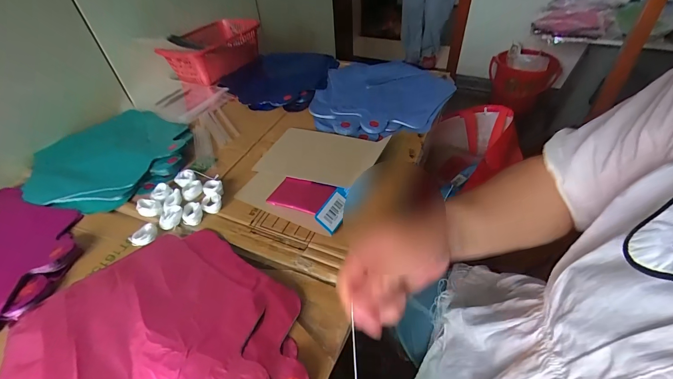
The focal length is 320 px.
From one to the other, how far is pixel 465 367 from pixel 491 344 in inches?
2.12

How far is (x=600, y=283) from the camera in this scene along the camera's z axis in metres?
0.212

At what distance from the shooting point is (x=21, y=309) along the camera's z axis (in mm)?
324

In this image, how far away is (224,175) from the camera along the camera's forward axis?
45.2cm

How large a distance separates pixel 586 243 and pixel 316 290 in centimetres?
24.4

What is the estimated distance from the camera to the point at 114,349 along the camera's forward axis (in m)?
0.285

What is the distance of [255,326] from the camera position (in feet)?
0.943

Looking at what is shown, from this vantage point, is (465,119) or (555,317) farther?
(465,119)

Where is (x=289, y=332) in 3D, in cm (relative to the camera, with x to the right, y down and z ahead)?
(-4.4, 13.2, 29.4)

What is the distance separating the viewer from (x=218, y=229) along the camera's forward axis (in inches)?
15.28

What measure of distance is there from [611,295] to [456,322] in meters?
0.241

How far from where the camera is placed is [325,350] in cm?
28.5

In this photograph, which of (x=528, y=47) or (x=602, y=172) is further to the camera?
(x=528, y=47)

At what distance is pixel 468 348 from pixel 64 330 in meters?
0.431

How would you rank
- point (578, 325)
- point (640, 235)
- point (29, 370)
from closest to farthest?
1. point (640, 235)
2. point (578, 325)
3. point (29, 370)

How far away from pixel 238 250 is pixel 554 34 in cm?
208.3

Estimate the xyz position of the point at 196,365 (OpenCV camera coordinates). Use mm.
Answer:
(-117, 147, 265)

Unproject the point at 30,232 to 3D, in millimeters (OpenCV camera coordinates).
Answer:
(-386, 55, 400)

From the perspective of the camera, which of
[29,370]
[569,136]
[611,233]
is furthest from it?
[569,136]

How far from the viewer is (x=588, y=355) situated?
21.3 cm

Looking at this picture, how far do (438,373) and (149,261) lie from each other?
367 mm

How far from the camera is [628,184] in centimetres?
26.5

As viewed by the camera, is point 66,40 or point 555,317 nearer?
point 555,317
